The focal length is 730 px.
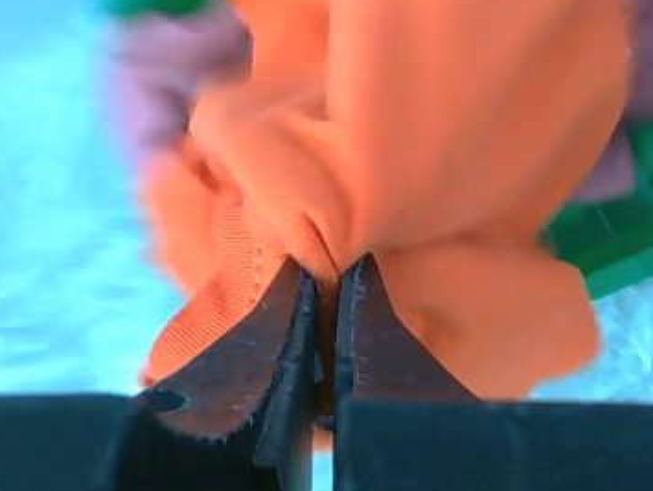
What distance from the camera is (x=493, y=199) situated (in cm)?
15.9

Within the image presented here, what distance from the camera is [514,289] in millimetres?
165

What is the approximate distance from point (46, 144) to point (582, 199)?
0.328 metres

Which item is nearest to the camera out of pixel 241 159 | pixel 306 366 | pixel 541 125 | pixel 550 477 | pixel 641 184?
pixel 550 477

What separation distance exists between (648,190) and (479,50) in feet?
0.795

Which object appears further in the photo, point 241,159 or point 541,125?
point 541,125

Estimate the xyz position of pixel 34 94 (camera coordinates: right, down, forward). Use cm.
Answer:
(-18.9, -9.8, 46.8)

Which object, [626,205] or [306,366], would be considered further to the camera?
[626,205]

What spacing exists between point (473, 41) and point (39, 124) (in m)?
0.387

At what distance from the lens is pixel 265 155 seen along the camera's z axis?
13.8 cm

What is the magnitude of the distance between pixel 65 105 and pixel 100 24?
5.6 cm

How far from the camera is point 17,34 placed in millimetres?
445

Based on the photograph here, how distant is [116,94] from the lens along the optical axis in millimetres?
364

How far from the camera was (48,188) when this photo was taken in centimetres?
46.6

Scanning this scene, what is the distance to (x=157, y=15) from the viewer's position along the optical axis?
0.376m

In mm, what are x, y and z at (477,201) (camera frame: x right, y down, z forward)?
(33, -10, 156)

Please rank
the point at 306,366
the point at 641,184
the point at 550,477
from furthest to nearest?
the point at 641,184, the point at 306,366, the point at 550,477

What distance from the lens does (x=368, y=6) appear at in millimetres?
141

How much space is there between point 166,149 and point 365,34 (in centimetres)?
23.3

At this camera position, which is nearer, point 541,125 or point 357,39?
point 357,39

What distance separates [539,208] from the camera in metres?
0.179

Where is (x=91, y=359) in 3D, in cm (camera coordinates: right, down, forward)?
(-14.4, 6.9, 45.8)
